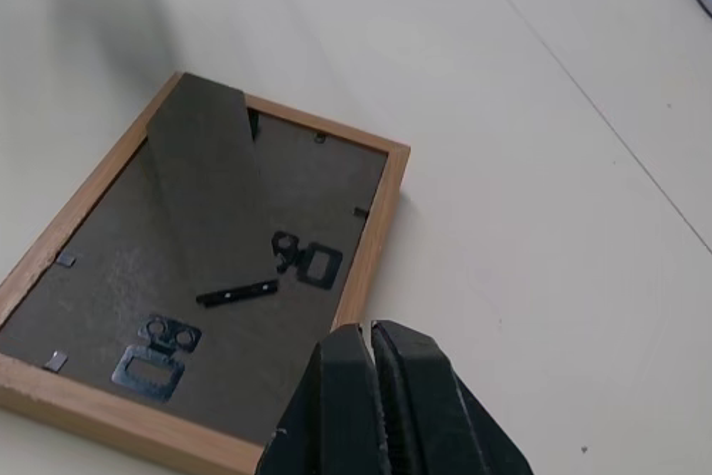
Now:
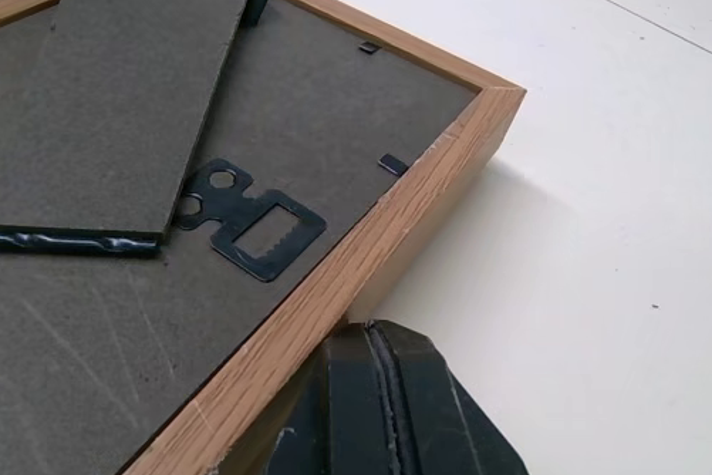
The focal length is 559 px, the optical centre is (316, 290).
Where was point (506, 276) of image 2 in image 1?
[433, 271]
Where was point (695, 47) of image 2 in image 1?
[645, 172]
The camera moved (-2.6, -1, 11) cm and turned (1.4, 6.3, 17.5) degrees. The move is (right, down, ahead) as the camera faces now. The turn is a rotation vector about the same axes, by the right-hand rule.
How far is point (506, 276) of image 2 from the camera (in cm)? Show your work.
Match in image 1: (433, 271)
Lens distortion: small
Without the rotation = (433, 271) rotated by (-1.4, -6.3, -17.5) degrees = (362, 260)
Shift in x = 362 - 506 = -144 px
Pixels from centre = 362 - 316 = 46 px
Depth = (focal length * move right - pixels from centre * move ahead) / shift = (559 * (-2.6) - 46 * 11) / (-144) = (-1453.4 - 506) / (-144) = -1959.4 / (-144) = 13.6 cm
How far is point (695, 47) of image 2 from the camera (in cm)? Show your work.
Match in image 1: (645, 172)
Lens distortion: small
Without the rotation = (645, 172) rotated by (-1.4, -6.3, -17.5) degrees = (521, 113)
Shift in x = 521 - 695 = -174 px
Pixels from centre = 521 - 316 = 205 px
Depth = (focal length * move right - pixels from centre * move ahead) / shift = (559 * (-2.6) - 205 * 11) / (-174) = (-1453.4 - 2255) / (-174) = -3708.4 / (-174) = 21.3 cm
